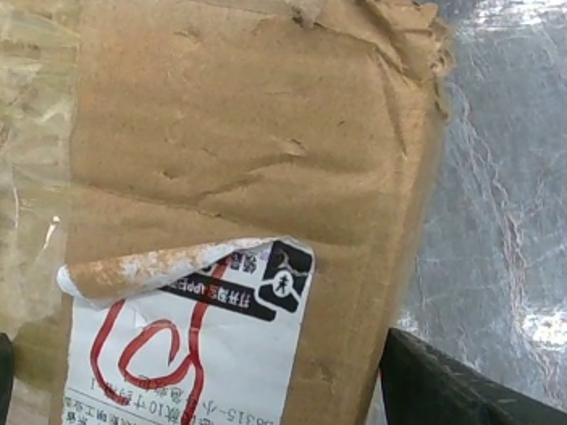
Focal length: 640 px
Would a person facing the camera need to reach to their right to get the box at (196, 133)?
yes

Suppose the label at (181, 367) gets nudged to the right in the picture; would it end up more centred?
yes

